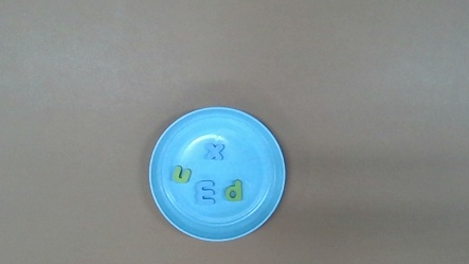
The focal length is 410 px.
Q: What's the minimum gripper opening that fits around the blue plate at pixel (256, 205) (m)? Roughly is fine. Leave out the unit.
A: 0.20
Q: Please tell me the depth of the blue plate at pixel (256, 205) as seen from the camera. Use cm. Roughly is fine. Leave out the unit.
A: 63
